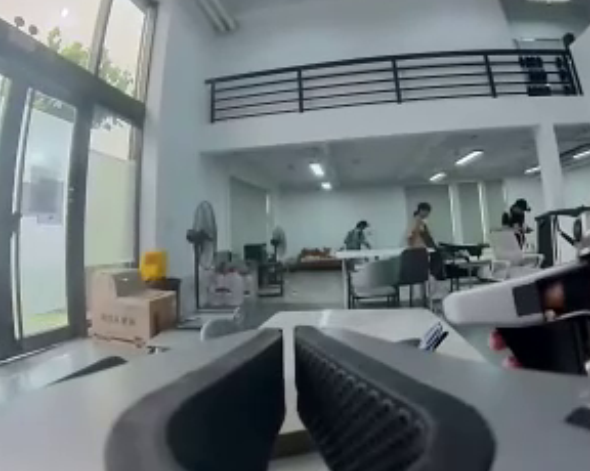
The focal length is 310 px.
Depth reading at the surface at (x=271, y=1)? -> 4.1 meters
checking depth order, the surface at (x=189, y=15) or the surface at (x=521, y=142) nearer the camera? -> the surface at (x=189, y=15)
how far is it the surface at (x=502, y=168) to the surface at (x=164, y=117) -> 6.3 meters
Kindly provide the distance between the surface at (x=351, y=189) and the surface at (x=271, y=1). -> 3.9 meters
